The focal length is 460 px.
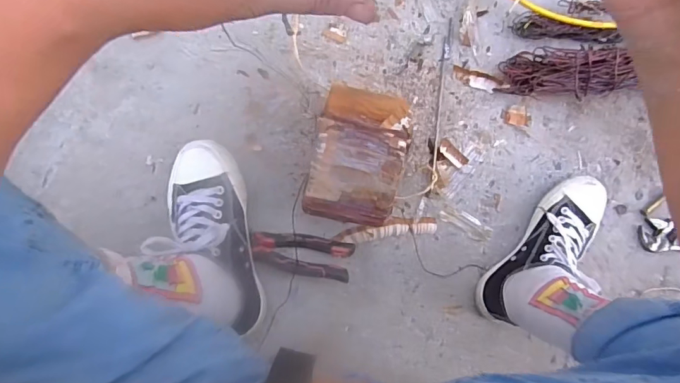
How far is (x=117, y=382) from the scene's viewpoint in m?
0.338

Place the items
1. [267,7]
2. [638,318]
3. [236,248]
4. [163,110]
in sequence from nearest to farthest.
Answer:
[267,7]
[638,318]
[236,248]
[163,110]

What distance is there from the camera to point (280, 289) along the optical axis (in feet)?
2.084

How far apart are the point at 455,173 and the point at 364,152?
0.218 m

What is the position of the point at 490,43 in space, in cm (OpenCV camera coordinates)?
(22.7, -22.2, 66.1)

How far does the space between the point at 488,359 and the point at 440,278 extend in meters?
0.136

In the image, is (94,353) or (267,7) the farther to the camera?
(94,353)

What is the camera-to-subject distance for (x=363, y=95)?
21.09 inches

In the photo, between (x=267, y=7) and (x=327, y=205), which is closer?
(x=267, y=7)

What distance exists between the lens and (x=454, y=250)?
667 millimetres

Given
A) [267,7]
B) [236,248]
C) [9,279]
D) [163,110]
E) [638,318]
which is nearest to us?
[267,7]

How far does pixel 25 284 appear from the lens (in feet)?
1.077

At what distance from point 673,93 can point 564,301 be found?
43.3cm

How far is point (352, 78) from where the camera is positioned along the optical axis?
65.9cm

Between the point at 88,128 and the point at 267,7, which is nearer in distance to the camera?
the point at 267,7

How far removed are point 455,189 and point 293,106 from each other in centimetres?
26.1

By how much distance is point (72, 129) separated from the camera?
633 mm

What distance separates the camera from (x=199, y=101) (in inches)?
25.54

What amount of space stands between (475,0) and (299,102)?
0.992 feet

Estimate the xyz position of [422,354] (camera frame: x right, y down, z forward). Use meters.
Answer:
(0.121, 0.234, 0.661)

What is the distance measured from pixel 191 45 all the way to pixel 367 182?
32.5cm

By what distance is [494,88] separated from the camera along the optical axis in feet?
2.152

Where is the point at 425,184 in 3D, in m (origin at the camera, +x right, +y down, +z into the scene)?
(0.126, -0.010, 0.661)
